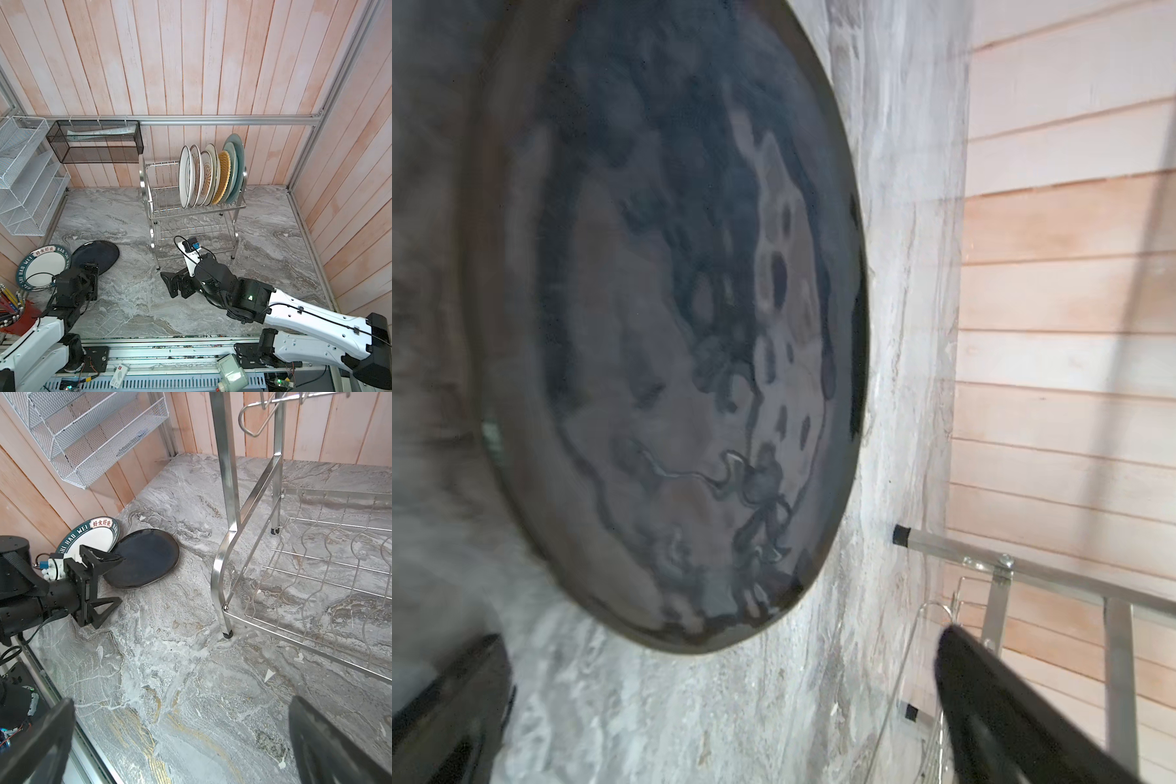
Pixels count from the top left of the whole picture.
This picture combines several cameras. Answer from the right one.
The hand-frame displacement from the fingertips to the black plate near <670, 325> is 11 mm to the left, 55 mm up and 44 mm forward.
